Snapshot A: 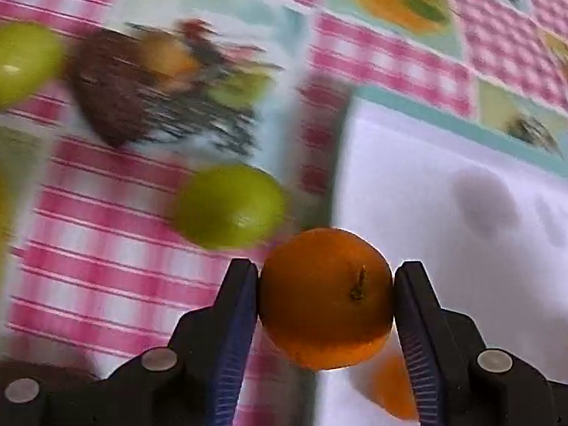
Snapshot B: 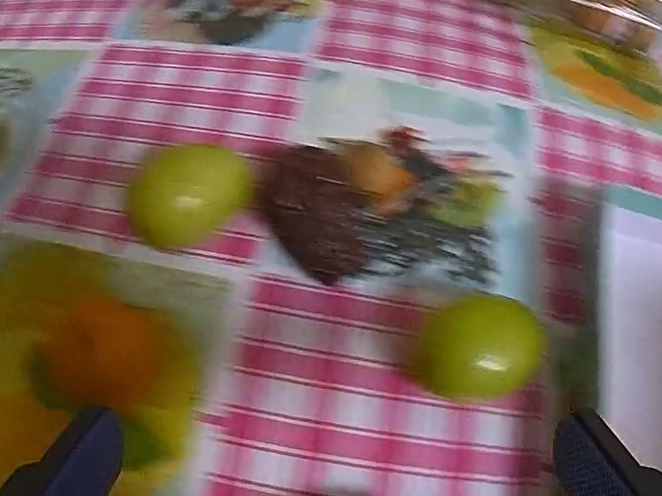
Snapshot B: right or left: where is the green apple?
left
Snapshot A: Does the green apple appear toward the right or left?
left
